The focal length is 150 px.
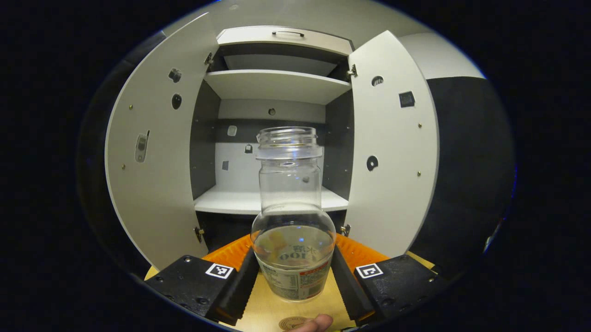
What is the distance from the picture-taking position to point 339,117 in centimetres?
50.5

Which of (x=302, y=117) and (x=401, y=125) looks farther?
(x=302, y=117)

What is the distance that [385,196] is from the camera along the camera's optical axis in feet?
0.887

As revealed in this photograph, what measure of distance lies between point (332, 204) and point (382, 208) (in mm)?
165

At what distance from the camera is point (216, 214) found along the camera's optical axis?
0.517 meters

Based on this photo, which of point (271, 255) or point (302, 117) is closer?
point (271, 255)

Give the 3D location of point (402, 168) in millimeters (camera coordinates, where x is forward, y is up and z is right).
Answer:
(229, -1, 207)

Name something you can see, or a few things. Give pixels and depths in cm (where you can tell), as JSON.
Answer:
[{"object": "bottle", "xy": [292, 221], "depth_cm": 8.4}, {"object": "wooden tabletop", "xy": [265, 309]}]

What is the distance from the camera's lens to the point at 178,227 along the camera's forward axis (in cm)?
22.4

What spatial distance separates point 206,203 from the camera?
0.353m

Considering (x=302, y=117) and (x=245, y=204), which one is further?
(x=302, y=117)

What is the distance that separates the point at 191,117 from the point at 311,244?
1.304 feet

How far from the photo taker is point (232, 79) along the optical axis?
0.359 metres

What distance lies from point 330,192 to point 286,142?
501 mm

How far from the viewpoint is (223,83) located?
14.74 inches

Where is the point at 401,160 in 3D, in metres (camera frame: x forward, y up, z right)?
(0.233, 0.017, 0.207)

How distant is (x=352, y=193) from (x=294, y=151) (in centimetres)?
36.6

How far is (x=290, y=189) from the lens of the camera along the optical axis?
8.3 cm
